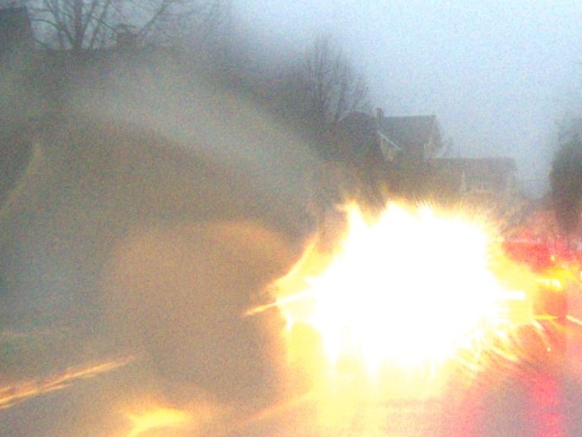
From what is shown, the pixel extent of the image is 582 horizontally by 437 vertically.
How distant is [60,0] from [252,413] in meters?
19.0

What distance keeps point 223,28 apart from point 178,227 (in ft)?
141

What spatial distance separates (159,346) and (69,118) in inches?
402

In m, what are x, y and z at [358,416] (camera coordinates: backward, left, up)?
(-13.23, -0.61, -1.72)

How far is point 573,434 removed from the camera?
1172 centimetres

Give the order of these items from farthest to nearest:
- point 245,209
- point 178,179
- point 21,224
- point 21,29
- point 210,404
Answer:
1. point 178,179
2. point 245,209
3. point 21,224
4. point 21,29
5. point 210,404

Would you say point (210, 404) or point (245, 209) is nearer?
point (210, 404)

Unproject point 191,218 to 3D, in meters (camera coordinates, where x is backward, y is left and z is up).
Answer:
(-67.25, 4.45, 0.03)

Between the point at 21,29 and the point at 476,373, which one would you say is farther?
the point at 21,29

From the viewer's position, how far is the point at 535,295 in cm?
1980

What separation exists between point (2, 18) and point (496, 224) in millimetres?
14696

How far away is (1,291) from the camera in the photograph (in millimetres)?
44144

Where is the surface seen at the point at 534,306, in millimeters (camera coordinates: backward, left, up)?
(-19746, -3336, -1157)

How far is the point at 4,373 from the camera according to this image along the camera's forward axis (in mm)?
16854

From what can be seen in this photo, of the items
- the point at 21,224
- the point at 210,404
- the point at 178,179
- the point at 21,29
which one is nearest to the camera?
the point at 210,404

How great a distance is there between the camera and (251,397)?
15.1 meters

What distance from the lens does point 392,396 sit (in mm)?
14831

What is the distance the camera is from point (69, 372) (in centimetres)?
1840

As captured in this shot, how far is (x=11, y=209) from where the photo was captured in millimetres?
43923

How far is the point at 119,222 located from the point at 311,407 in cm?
5670

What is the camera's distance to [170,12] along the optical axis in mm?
30920

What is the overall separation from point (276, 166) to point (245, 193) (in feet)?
5.98
